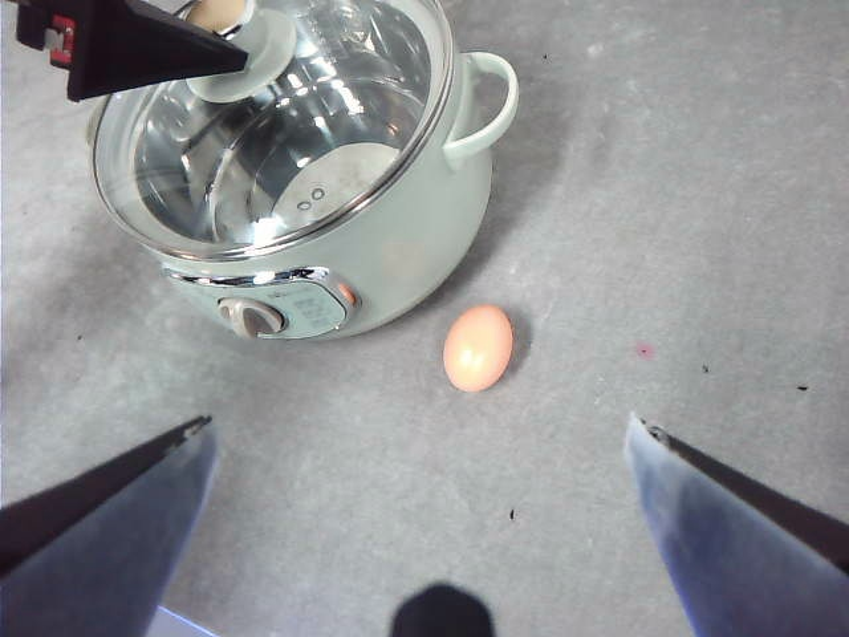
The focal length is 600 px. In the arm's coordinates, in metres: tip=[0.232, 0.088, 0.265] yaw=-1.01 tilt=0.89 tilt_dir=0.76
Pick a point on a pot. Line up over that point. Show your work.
Pot: at (386, 254)
Spot straight below the gripper: (531, 563)
Offset right in the image ≈ -0.066 m
Offset up in the image ≈ 0.161 m
Image right, in the arm's axes = (cos(yaw), sin(yaw)) = (cos(-1.01), sin(-1.01)) = (0.532, -0.847)
Image up, in the arm's axes = (-sin(yaw), cos(yaw)) = (0.847, 0.532)
Move = offset right · image right + offset up · image up = -0.066 · (0.532, -0.847) + 0.161 · (0.847, 0.532) = (0.101, 0.142) m
Target = tip + move = (0.232, 0.088) + (0.101, 0.142) = (0.333, 0.230) m
Length of the move = √(0.101² + 0.142²) = 0.174 m
Lined up to begin with (within 0.02 m)? 0.174 ≥ 0.02, so no
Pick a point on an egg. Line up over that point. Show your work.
Egg: at (478, 348)
Spot straight below the gripper: (531, 563)
Offset right in the image ≈ -0.021 m
Offset up in the image ≈ 0.119 m
Image right, in the arm's axes = (cos(yaw), sin(yaw)) = (cos(-1.01), sin(-1.01)) = (0.532, -0.847)
Image up, in the arm's axes = (-sin(yaw), cos(yaw)) = (0.847, 0.532)
Move = offset right · image right + offset up · image up = -0.021 · (0.532, -0.847) + 0.119 · (0.847, 0.532) = (0.090, 0.081) m
Target = tip + move = (0.232, 0.088) + (0.090, 0.081) = (0.322, 0.169) m
Length of the move = √(0.090² + 0.081²) = 0.121 m
Lined up to begin with (within 0.02 m)? 0.121 ≥ 0.02, so no
